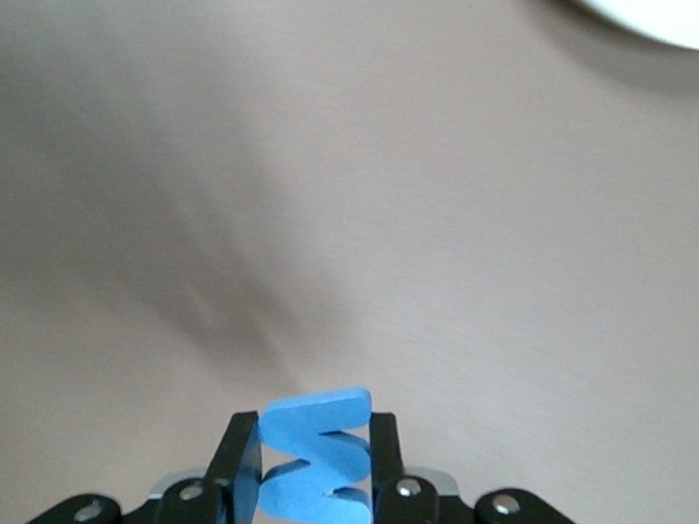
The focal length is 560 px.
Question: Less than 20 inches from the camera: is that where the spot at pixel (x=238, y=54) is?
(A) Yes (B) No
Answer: A

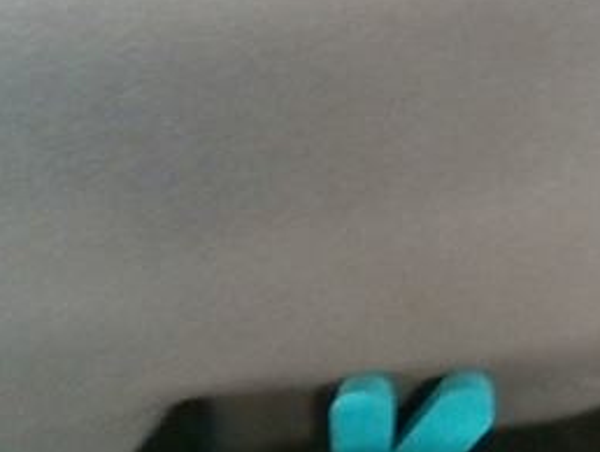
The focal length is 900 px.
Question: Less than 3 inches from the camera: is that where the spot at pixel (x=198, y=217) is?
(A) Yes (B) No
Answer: B

